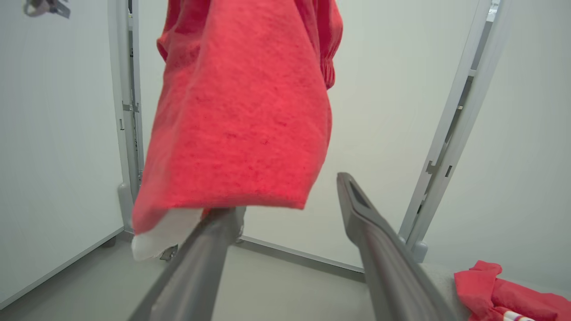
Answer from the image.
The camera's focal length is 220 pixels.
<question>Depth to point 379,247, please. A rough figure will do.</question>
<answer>I'd estimate 7 cm.</answer>
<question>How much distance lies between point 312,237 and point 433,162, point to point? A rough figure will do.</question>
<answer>I'd say 46 cm.</answer>
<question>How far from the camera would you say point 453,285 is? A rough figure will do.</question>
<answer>Around 38 cm.</answer>
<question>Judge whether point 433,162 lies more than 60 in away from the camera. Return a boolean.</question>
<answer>false</answer>
